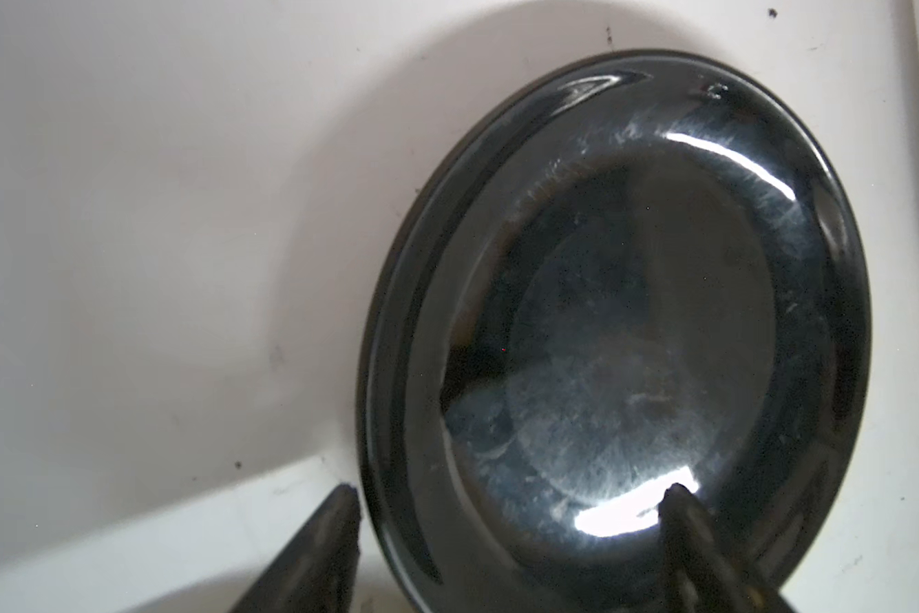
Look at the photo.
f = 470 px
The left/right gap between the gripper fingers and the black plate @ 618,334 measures 3.1 cm right.
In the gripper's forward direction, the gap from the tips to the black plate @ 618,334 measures 4.0 cm.
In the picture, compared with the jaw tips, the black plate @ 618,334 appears higher.
